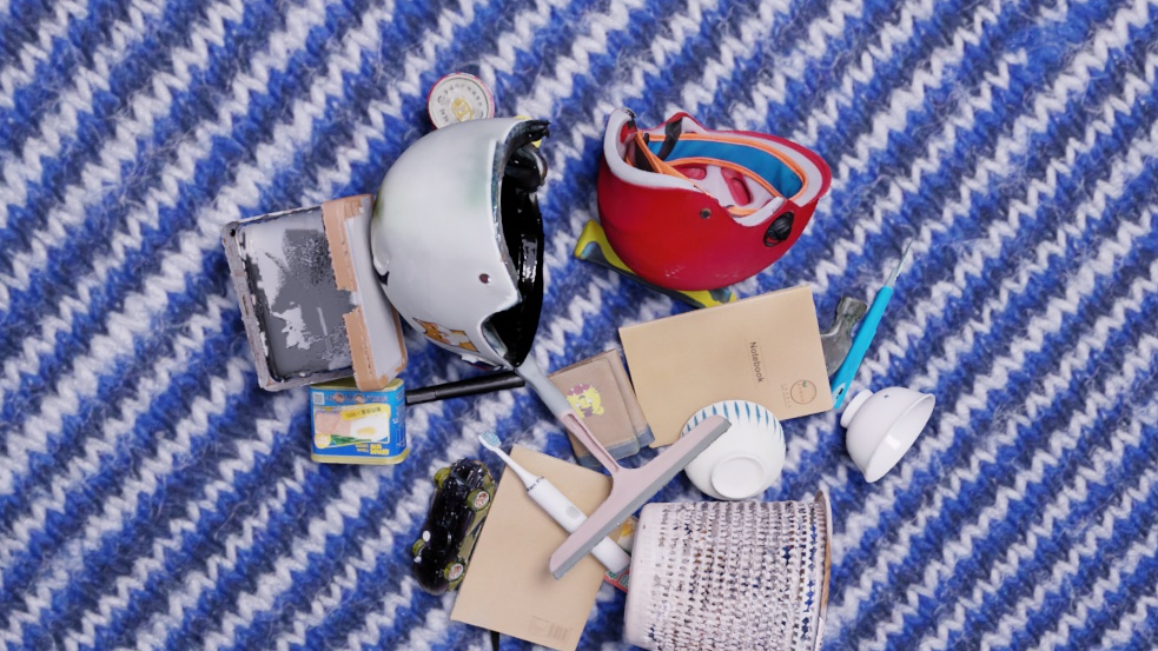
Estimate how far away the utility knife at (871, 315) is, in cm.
119.6
